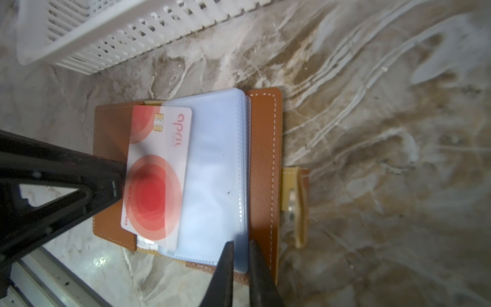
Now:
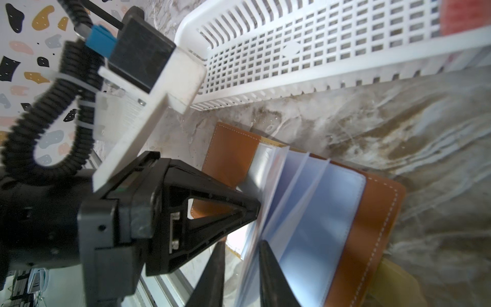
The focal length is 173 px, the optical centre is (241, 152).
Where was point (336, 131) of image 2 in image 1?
[242, 66]
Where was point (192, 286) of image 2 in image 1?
[107, 301]
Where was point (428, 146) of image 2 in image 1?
[327, 61]
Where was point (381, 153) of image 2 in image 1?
[287, 79]
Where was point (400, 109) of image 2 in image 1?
[299, 27]
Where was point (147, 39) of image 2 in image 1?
moved
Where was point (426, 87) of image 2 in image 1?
[319, 0]
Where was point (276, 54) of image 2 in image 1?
out of view
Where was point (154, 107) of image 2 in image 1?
moved
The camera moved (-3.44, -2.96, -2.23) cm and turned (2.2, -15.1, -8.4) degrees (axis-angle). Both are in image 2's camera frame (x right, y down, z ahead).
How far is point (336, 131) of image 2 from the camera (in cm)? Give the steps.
Match in image 1: (242, 66)
Lens distortion: small, but non-square pixels can throw off triangulation
Estimated depth ≈ 12.8 cm
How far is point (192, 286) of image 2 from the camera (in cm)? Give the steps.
Match in image 1: (107, 301)
Lens distortion: small, but non-square pixels can throw off triangulation
Estimated depth ≈ 18.8 cm
